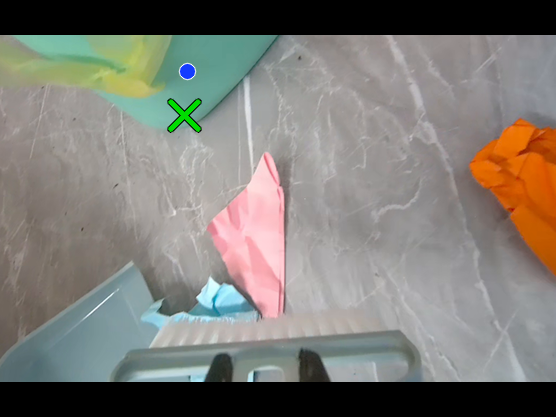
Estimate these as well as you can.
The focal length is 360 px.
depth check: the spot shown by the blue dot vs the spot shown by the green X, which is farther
The spot shown by the green X.
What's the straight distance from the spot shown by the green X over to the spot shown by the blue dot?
4.4 cm.
